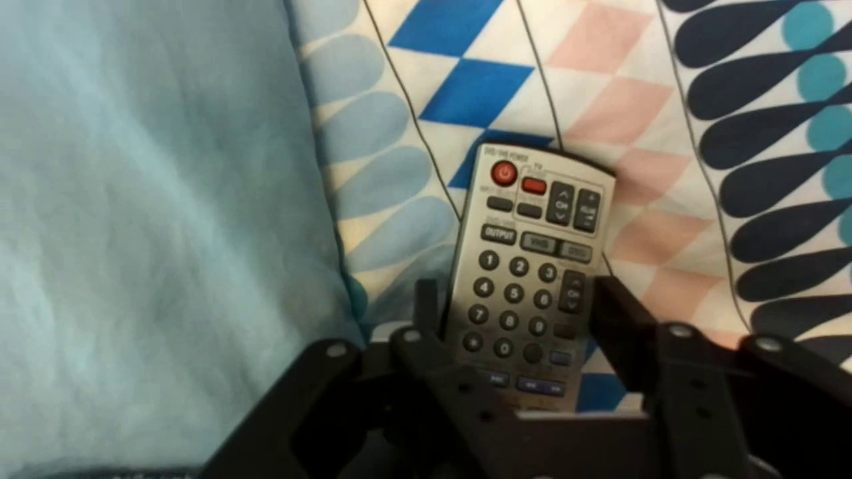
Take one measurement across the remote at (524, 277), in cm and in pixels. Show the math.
Physical span ≈ 4.7 cm
Endpoints: (453, 265), (592, 289)
Span in pixels = √((592 − 453)² + (289 − 265)²) = 141 px
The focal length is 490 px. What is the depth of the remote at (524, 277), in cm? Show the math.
Distance = focal length × physical span ÷ span in pixels = 490 × 4.7 ÷ 141 = 16.3 cm
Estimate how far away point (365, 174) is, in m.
0.161
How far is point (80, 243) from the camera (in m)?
0.106
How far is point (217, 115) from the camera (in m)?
0.119
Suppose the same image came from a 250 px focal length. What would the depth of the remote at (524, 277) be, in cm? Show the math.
Distance = focal length × physical span ÷ span in pixels = 250 × 4.7 ÷ 141 = 8.3 cm
